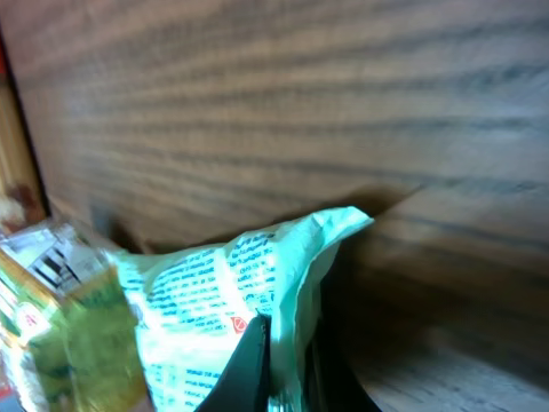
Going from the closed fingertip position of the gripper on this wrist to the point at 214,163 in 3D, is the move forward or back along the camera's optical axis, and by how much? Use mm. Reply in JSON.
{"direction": "forward", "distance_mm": 30}

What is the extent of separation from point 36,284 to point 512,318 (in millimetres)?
170

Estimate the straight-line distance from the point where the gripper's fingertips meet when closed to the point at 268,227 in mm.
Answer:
33

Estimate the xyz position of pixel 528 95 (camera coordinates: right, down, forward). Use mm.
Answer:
(44, -19, 62)

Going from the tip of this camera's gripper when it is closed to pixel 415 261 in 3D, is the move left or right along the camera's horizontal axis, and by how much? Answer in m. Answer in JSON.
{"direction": "right", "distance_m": 0.030}

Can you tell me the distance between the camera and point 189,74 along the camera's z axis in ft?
0.39

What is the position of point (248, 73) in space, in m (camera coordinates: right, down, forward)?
(-0.007, -0.036, 0.102)

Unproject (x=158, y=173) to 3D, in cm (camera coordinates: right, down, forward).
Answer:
(-4.6, -1.3, 15.0)

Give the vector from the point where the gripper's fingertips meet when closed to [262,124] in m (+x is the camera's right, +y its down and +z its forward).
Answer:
(-0.007, -0.058, 0.010)

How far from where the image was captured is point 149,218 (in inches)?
6.57

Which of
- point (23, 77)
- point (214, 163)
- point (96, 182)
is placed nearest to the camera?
point (214, 163)

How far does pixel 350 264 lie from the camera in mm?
99

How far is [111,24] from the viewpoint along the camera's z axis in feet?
0.46

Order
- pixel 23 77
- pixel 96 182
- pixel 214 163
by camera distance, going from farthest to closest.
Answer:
pixel 23 77 > pixel 96 182 > pixel 214 163

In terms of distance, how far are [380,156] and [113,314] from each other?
15.2cm

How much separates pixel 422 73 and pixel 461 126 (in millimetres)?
13

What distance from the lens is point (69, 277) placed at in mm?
160

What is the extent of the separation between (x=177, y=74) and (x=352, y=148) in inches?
2.69

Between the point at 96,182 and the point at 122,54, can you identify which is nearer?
the point at 122,54

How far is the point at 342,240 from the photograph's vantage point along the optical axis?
0.323 feet

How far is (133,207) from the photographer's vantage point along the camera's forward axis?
17.5 cm

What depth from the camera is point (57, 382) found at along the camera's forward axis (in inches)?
7.39

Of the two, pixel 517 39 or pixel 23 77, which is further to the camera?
pixel 23 77

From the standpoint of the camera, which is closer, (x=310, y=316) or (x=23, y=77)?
(x=310, y=316)

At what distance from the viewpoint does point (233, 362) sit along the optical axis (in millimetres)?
70

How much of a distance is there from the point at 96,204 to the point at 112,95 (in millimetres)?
71

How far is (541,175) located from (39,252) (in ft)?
0.60
